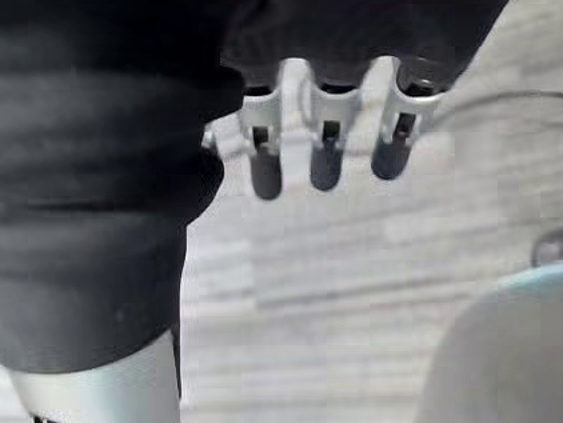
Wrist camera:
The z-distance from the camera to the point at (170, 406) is 6.1 in.
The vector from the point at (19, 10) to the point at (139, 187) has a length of 1.5 in.
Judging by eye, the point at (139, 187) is 3.6 in from the camera.
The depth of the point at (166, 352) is 4.2 in.
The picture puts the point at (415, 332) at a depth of 20.4 in.
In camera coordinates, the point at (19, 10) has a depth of 3.2 in.
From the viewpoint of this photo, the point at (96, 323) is 3.1 in away.
